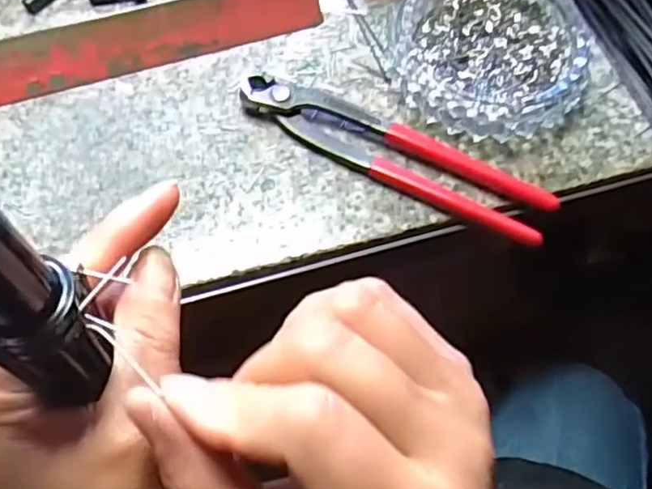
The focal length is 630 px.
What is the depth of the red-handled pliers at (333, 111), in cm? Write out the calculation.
Opposite edges: (240, 95), (542, 234)
Physical size across the view ~ 20.2 cm
Apparent size = sqrt((542 - 240)**2 + (234 - 95)**2) = 332 px
Depth = focal length * physical size / apparent size = 630 * 20.2 / 332 = 38.3 cm
